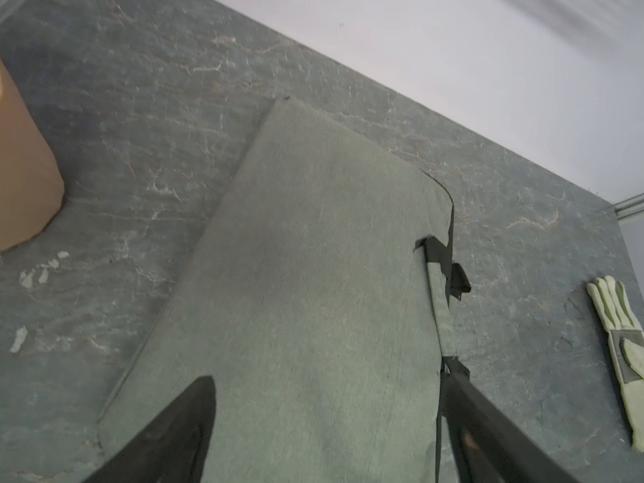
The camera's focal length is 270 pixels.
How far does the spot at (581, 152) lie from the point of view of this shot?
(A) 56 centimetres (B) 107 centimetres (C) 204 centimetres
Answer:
A
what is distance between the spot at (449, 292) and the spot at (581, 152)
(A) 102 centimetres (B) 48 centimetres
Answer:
B
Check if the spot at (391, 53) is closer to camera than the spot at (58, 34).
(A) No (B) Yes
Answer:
A
